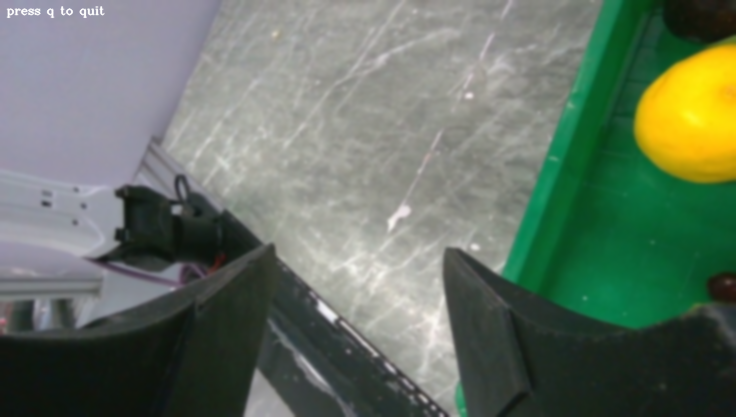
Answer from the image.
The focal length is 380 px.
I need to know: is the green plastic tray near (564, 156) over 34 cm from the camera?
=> No.
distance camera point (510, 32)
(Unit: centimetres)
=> 34.3
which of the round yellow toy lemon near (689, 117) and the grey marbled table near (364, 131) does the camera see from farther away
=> grey marbled table
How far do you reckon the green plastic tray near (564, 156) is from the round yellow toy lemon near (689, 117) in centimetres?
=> 6.5
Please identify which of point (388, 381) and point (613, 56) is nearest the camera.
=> point (613, 56)
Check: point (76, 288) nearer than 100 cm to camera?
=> Yes.
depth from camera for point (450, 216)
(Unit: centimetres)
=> 34.5
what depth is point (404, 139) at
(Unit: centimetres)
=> 38.8
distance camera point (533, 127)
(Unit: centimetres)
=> 31.8
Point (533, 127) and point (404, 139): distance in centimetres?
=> 12.5
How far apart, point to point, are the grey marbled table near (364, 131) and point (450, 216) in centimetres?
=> 14.3
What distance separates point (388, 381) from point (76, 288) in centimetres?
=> 64.9
